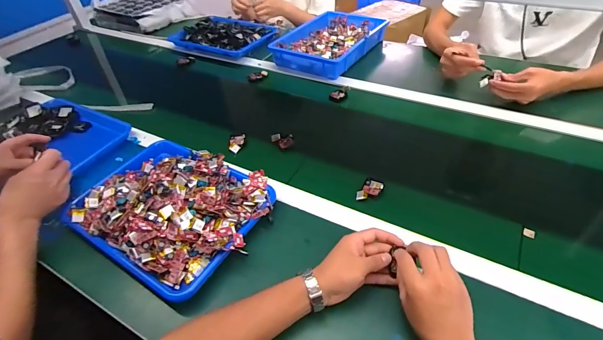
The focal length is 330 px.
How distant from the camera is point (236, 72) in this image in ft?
3.45

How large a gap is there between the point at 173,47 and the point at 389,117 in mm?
759

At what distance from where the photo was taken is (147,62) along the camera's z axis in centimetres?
170.1

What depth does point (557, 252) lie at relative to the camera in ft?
2.98

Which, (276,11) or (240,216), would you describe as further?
(276,11)

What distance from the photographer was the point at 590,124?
0.74 meters

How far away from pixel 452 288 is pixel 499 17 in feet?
2.95

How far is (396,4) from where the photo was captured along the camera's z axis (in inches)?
95.77

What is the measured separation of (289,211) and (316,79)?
0.49 meters

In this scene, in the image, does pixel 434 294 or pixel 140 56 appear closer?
pixel 434 294

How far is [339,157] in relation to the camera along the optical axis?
0.89 m

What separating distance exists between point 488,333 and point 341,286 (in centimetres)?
20.5

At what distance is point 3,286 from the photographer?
48.8 centimetres

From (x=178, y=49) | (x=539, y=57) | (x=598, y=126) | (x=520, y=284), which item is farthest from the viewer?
(x=178, y=49)

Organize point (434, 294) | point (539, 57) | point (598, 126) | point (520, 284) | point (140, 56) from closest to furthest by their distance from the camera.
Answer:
point (434, 294)
point (520, 284)
point (598, 126)
point (539, 57)
point (140, 56)

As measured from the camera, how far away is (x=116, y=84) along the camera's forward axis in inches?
61.67

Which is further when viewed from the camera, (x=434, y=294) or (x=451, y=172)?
(x=451, y=172)

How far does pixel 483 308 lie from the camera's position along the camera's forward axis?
45.9cm

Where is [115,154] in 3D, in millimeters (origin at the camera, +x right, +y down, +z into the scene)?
(-421, -35, 747)

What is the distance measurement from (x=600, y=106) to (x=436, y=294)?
707 millimetres

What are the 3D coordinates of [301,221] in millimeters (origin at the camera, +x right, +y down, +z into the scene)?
(1, 89, 575)

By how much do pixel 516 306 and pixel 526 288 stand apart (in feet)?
0.10

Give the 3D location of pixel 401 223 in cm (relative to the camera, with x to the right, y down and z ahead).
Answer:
(18.5, 9.9, 61.2)
